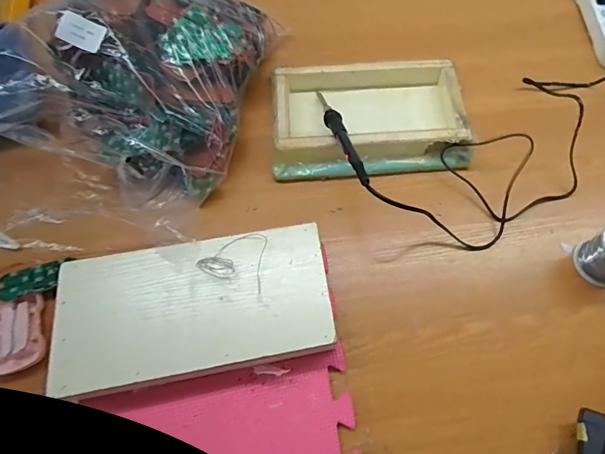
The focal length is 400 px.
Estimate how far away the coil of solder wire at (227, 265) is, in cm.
42.1
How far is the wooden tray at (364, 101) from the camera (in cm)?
53.8
